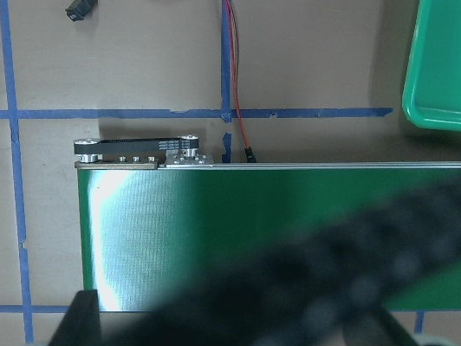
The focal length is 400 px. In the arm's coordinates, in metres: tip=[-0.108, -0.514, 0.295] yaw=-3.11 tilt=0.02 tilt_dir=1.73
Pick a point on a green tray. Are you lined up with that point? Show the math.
Green tray: pixel (432, 83)
Where the gripper would land: (200, 181)
Gap right in the picture ≈ 0.259 m
Gap up in the picture ≈ 0.090 m
Picture right, in the arm's axes = (cos(yaw), sin(yaw)) = (cos(-3.11), sin(-3.11)) = (-1.000, -0.032)
Picture up, in the arm's axes = (-sin(yaw), cos(yaw)) = (0.032, -1.000)
Move = gap right × picture right + gap up × picture up = 0.259 × (-1.000, -0.032) + 0.090 × (0.032, -1.000) = (-0.256, -0.098) m
Target = tip + move = (-0.108, -0.514) + (-0.256, -0.098) = (-0.364, -0.612) m
Distance to move = √((-0.256)² + (-0.098)²) = 0.274 m
Lined up (within 0.02 m)? 0.274 ≥ 0.02, so no
